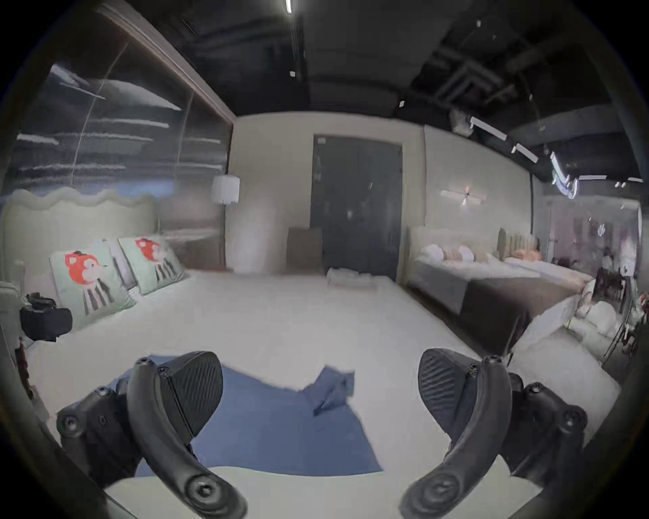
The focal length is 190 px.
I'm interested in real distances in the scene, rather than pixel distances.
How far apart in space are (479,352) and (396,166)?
2.809m

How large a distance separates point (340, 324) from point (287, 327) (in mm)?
197

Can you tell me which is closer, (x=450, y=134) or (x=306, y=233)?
(x=306, y=233)

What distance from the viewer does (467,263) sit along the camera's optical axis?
2221 mm

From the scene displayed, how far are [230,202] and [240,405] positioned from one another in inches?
91.00

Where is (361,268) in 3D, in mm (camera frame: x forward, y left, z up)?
(3027, -590, -125)

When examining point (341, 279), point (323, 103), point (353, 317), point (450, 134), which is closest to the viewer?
point (353, 317)

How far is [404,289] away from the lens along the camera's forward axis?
2.832m

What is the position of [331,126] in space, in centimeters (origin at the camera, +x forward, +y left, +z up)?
(258.7, -10.5, 213.0)

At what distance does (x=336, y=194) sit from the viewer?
279.9 cm

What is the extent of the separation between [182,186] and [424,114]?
401.4cm

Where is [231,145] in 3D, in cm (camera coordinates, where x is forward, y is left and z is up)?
(255.8, 153.2, 189.4)

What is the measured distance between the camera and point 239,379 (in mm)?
375

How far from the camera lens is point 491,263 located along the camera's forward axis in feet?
7.421

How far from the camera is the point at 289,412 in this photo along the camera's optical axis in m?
0.302

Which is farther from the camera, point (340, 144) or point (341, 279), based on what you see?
point (340, 144)

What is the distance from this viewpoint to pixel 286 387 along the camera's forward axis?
0.378m

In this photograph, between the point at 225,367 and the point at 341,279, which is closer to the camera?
the point at 225,367

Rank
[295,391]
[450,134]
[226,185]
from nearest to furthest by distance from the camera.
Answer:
[295,391] → [226,185] → [450,134]

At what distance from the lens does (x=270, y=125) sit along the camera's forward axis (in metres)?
2.541

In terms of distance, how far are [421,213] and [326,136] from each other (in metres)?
1.990

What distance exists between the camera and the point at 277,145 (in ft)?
8.572

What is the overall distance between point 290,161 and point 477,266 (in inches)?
121.70
